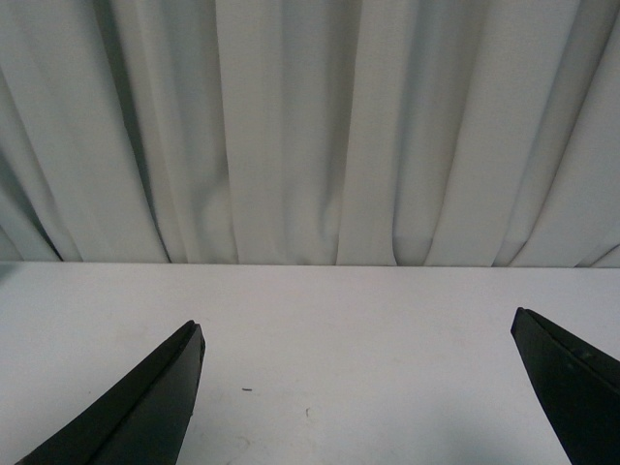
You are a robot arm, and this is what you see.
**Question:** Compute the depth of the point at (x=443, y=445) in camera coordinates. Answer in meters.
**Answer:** Roughly 0.337 m.

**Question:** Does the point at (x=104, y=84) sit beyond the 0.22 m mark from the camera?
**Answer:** Yes

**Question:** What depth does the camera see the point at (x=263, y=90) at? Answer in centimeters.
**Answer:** Around 36.5 cm.

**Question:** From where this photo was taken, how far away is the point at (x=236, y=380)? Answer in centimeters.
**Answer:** I'd say 40.0 cm.

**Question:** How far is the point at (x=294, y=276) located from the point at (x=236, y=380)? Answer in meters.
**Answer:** That's roughly 0.183 m.

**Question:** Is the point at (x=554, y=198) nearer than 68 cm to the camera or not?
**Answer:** Yes

